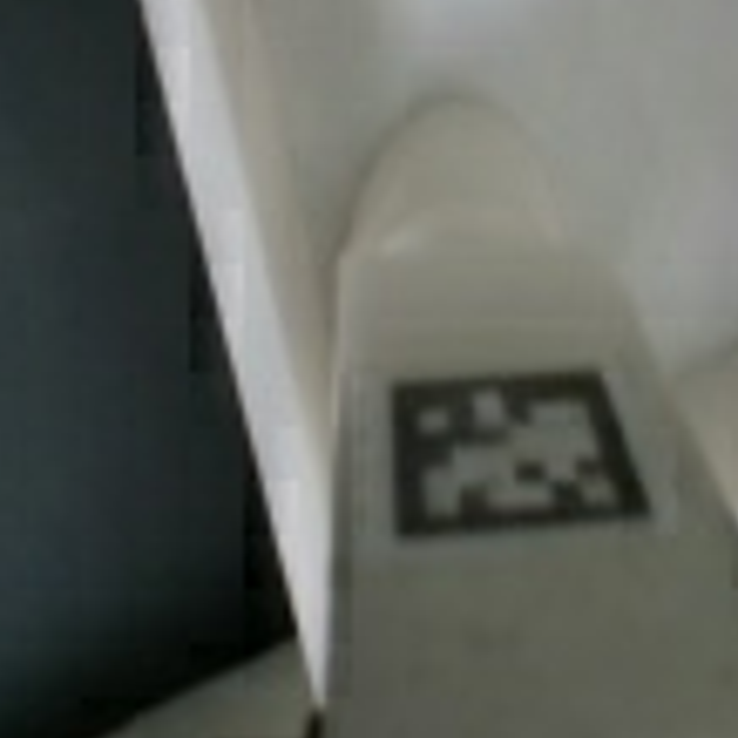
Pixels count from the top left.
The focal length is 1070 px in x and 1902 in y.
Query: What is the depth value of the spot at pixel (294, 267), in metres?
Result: 0.143 metres.
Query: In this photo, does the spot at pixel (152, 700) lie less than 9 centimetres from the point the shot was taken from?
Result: no
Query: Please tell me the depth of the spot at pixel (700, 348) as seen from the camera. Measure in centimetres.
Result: Estimated at 15.9 centimetres.
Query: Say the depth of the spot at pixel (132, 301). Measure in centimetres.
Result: 16.3 centimetres from the camera.
